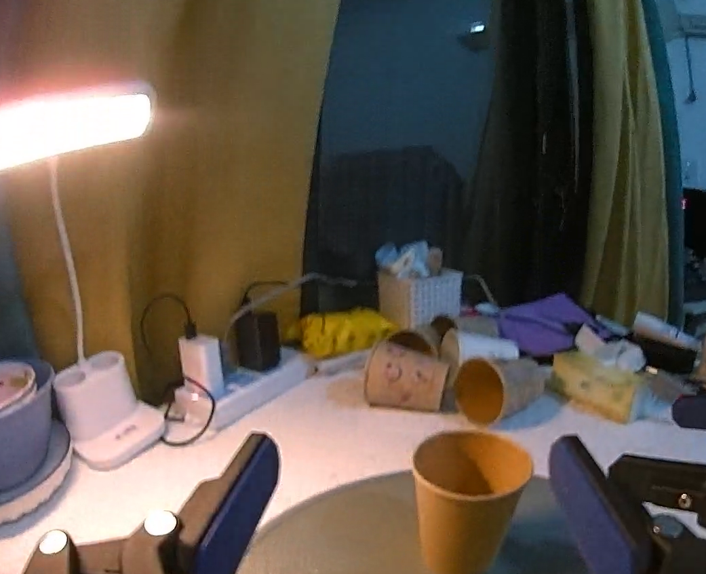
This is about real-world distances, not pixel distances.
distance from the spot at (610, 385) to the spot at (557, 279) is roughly 0.824 m
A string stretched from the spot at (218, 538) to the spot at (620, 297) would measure 1.246 m.
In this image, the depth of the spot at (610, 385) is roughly 0.385 m.
